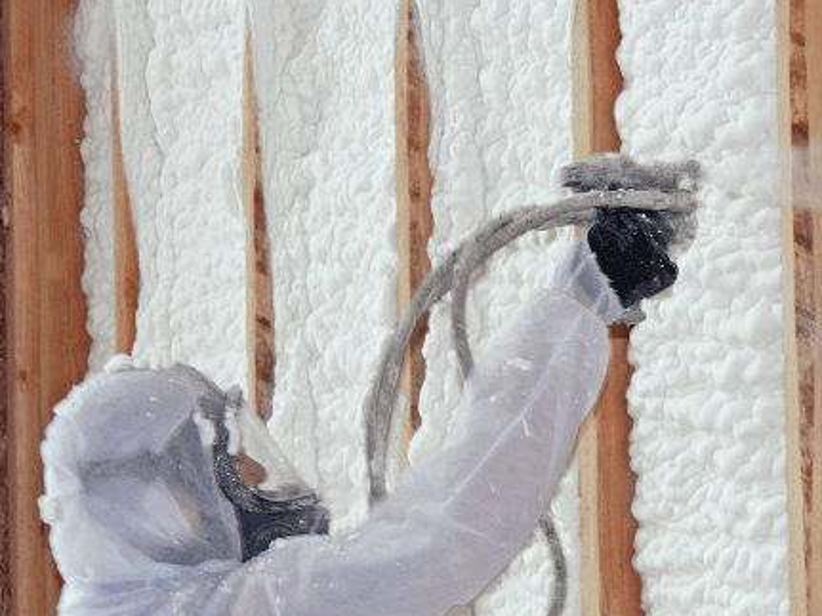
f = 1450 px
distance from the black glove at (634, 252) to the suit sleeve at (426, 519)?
approx. 0.39 m
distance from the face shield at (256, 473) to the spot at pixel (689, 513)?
approx. 0.56 m
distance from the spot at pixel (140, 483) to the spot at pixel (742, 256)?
approx. 0.77 m
